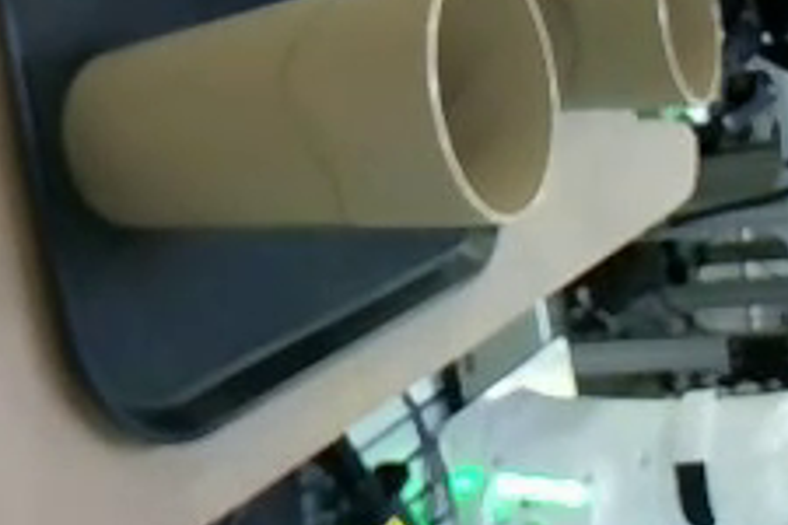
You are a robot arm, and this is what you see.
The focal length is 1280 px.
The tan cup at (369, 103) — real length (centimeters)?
17.1 centimeters
